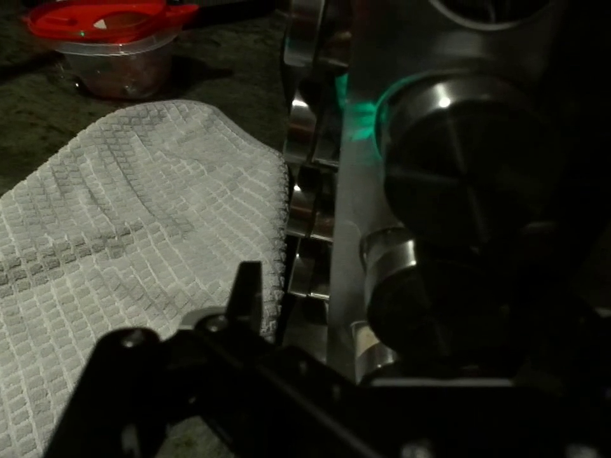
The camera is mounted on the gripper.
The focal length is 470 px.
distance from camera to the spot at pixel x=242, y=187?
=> 0.486 meters, roughly.
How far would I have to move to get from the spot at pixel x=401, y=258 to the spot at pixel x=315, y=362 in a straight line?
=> Roughly 0.069 meters in a straight line.
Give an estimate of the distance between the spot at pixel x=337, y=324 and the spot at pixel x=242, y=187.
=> Close to 0.269 meters.
